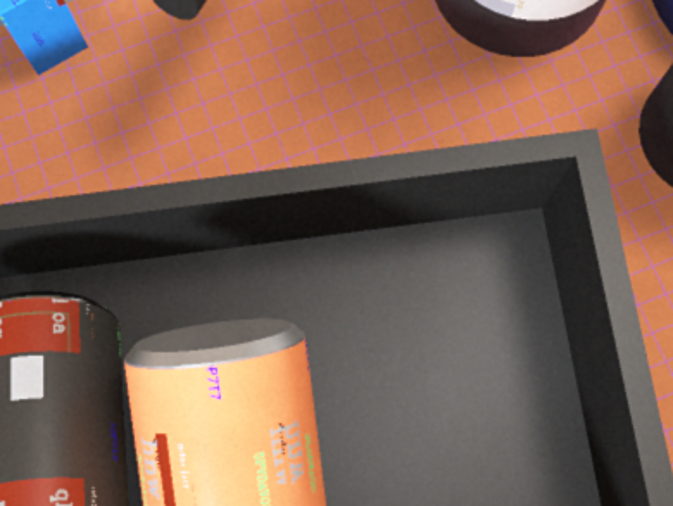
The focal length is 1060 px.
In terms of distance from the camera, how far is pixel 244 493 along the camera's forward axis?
359mm

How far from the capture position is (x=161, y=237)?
1.488 ft

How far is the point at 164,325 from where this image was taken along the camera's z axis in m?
0.477

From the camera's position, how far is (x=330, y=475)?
1.514 ft

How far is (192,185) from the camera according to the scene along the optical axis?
41.8 cm

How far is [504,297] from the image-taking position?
48.1cm
